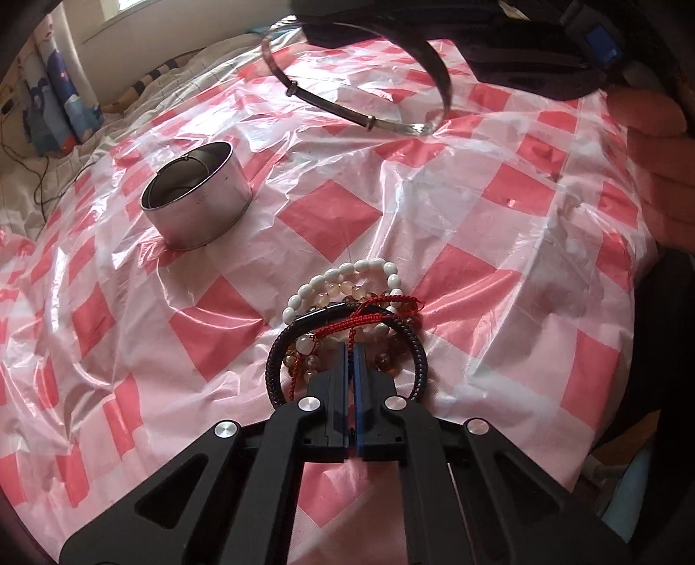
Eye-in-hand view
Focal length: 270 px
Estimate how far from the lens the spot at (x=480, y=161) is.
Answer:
I'd estimate 8 in.
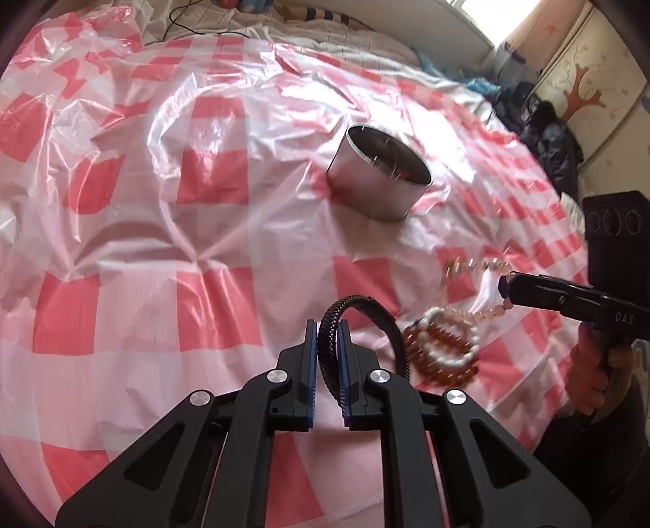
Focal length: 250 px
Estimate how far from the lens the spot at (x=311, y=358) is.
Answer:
I'd estimate 3 in.
